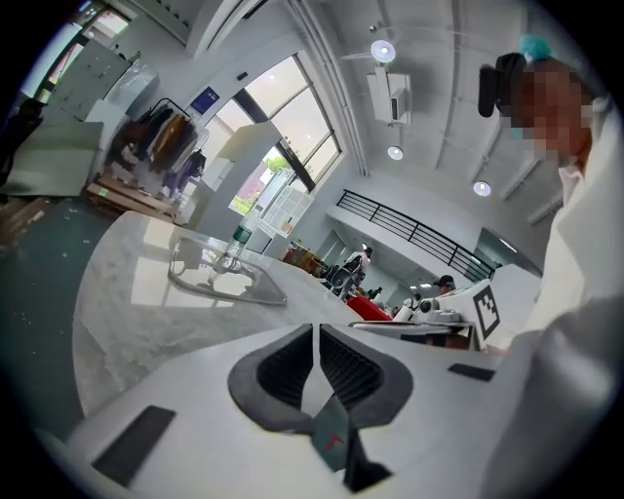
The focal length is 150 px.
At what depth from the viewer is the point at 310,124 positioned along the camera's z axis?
3.48 meters

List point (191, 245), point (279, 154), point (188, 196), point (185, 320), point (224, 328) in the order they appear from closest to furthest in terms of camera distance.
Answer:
point (185, 320) → point (224, 328) → point (191, 245) → point (188, 196) → point (279, 154)

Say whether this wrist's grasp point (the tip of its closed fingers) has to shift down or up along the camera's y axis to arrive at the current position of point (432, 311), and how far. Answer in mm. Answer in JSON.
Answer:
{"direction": "down", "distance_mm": 27}

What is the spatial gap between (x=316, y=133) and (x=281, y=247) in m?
3.64

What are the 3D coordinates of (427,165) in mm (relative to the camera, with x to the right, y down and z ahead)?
(4187, -3104, 4167)

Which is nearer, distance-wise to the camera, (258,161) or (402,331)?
(402,331)

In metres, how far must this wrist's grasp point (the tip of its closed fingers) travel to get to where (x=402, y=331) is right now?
0.08

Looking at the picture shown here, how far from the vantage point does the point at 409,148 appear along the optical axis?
13.459 ft

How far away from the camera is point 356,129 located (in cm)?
367.5

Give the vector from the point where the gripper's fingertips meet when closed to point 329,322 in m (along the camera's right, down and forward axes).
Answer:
(0.055, 0.244, 0.452)

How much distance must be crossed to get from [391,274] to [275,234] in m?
5.61

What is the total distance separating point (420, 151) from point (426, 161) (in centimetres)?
44.1

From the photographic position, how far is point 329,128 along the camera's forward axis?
12.925ft

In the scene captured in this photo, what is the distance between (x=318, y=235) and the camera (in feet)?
19.33

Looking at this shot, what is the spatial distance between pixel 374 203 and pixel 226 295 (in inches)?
222.21

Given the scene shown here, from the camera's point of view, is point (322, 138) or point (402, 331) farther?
point (322, 138)

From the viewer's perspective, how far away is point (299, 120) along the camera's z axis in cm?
317.7

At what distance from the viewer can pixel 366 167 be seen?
512.5 cm

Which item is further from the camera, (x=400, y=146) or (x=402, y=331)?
(x=400, y=146)

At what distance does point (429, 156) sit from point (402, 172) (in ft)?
4.00

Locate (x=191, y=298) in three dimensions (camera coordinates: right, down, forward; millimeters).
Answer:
(-237, 96, 230)

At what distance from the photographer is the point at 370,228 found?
15.756 feet

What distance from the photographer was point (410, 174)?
471.7 cm

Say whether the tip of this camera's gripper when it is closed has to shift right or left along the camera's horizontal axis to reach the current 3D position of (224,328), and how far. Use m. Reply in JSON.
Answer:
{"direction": "left", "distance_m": 0.173}

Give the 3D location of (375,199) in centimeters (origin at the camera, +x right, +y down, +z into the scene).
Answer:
(232.1, -187.3, 509.3)

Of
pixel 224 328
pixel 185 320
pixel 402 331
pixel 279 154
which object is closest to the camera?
pixel 402 331

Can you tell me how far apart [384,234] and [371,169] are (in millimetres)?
3017
